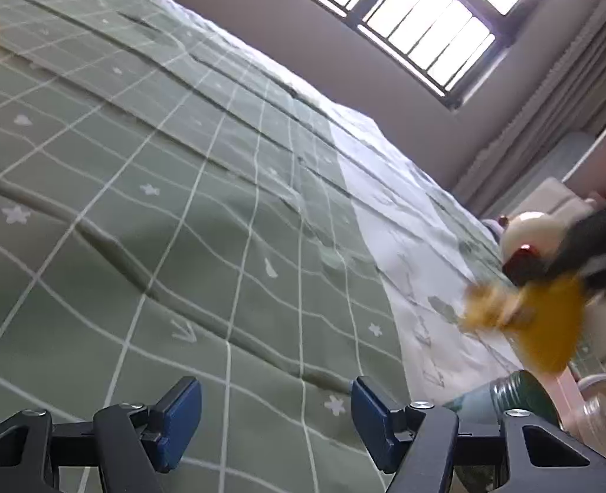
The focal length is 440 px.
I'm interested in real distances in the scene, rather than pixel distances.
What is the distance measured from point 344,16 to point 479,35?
717 millimetres

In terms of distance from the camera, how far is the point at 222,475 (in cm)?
15.7

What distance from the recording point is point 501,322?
0.30 meters

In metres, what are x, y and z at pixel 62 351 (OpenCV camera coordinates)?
(-0.092, 0.039, 0.149)

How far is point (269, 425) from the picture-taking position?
7.70 inches

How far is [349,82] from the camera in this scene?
2.04 meters

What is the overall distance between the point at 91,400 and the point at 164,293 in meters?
0.08

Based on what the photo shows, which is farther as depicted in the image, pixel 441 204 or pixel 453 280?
pixel 441 204

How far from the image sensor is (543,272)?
287 millimetres

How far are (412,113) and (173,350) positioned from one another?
7.059 ft

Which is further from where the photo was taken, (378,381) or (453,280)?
(453,280)

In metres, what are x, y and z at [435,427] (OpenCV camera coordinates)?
(0.030, 0.039, 0.088)

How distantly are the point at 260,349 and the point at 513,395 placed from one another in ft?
0.54

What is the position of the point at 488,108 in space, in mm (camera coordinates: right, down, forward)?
(973, -733, 2100)

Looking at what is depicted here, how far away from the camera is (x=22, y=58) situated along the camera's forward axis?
29.6 centimetres

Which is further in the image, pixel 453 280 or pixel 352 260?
pixel 453 280

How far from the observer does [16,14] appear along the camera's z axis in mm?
357

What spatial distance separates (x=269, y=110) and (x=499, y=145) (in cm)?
180.5

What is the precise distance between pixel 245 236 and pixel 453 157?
2.14m

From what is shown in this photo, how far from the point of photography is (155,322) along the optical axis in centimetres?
19.7

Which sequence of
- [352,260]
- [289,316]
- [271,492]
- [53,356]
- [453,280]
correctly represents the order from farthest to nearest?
1. [453,280]
2. [352,260]
3. [289,316]
4. [271,492]
5. [53,356]

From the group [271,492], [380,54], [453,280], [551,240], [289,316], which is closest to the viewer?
[271,492]

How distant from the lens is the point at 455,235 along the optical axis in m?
0.88
